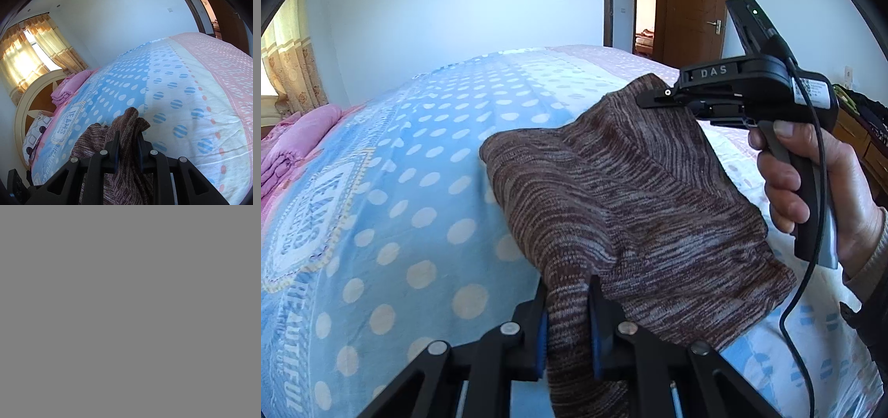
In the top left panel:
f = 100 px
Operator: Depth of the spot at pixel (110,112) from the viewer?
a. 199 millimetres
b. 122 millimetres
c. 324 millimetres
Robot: c. 324 millimetres
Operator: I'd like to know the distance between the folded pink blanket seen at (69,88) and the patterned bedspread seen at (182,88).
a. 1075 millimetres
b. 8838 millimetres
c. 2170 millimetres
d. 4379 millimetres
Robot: a. 1075 millimetres
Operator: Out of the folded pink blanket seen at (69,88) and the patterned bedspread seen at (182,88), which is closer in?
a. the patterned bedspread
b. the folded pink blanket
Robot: a. the patterned bedspread
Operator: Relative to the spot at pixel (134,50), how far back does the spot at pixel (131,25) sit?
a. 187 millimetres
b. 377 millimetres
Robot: b. 377 millimetres
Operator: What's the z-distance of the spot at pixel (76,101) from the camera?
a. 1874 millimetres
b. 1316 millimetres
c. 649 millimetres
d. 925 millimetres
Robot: c. 649 millimetres
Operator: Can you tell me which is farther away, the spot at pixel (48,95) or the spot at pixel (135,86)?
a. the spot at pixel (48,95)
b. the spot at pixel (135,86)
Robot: a. the spot at pixel (48,95)
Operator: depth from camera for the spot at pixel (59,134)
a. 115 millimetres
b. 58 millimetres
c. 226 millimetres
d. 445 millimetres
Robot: d. 445 millimetres
